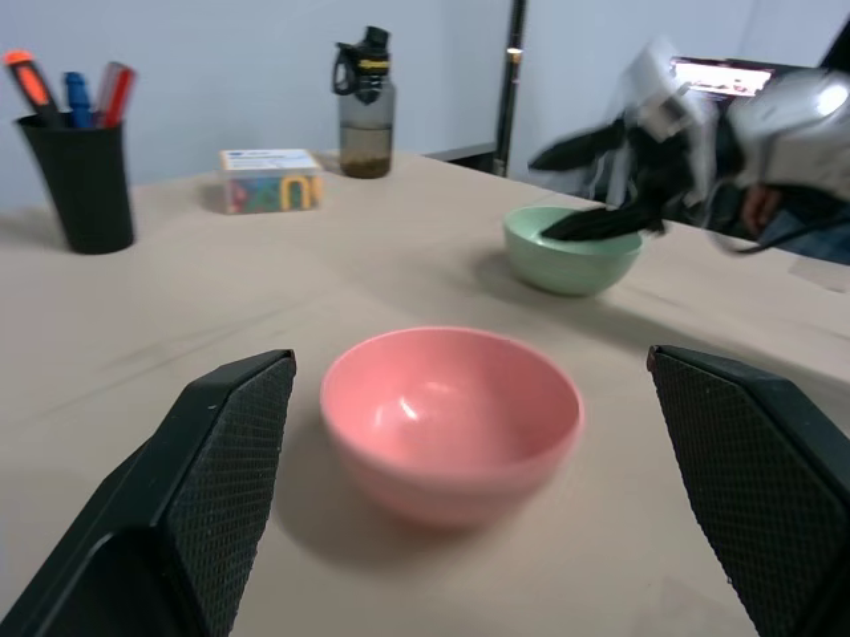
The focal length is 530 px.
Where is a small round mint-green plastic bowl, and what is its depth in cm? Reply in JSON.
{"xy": [573, 248], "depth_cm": 44.5}
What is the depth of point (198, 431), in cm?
6.7
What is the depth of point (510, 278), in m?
0.507
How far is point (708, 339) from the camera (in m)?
0.426
